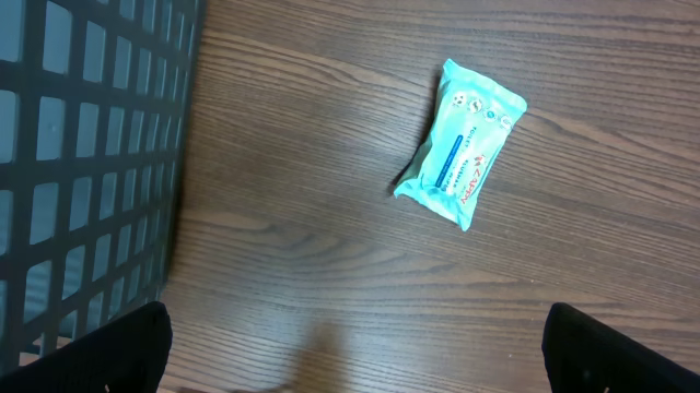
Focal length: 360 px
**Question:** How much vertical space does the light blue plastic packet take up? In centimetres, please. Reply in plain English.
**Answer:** It stands 3.4 centimeters high.

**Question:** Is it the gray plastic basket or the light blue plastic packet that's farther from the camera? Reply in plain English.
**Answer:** The light blue plastic packet, by depth.

